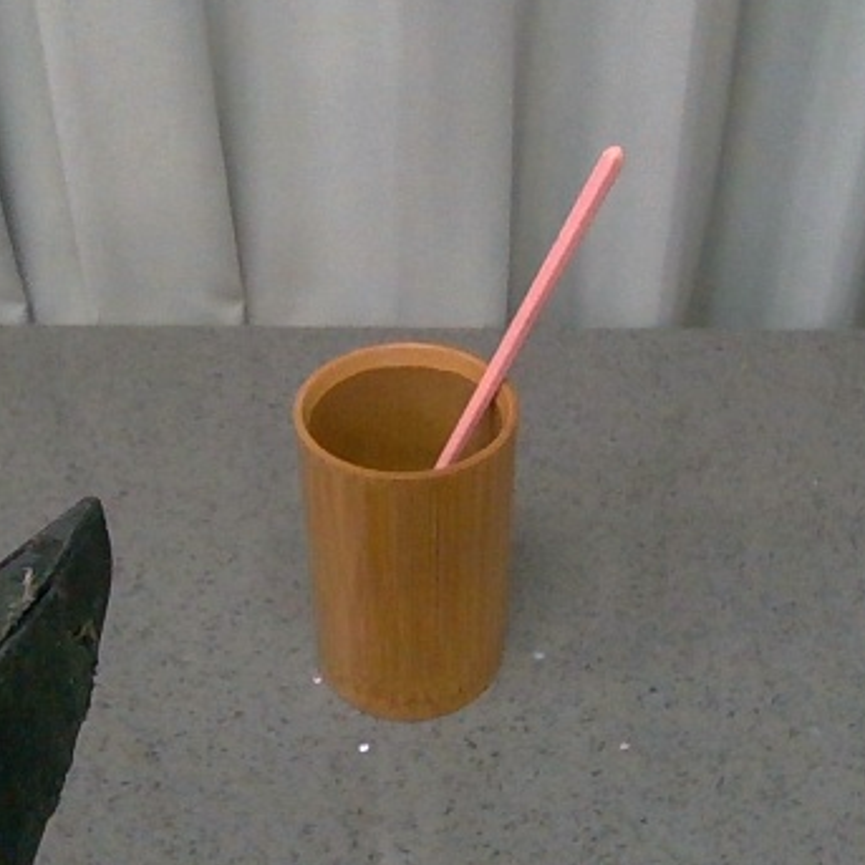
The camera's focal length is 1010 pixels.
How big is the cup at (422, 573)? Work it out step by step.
Actual span ≈ 14.9 cm
Edge pixels: (398, 343), (438, 714)
Apparent span = √((438 - 398)² + (714 - 343)²) = 373 px
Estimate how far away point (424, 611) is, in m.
0.37
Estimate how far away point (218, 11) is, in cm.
57.5
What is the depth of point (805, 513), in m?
0.50
